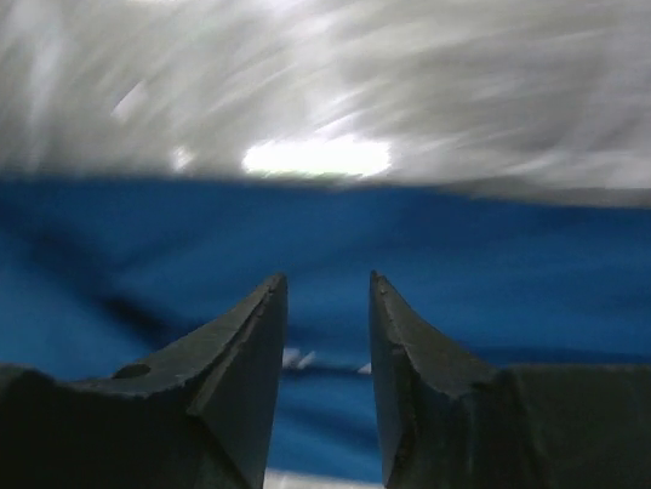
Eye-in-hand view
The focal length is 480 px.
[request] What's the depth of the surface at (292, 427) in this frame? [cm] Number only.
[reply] 30.0
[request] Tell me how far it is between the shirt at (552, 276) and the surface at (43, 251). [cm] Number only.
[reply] 26.0
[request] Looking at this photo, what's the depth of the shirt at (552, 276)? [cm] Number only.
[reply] 20.3
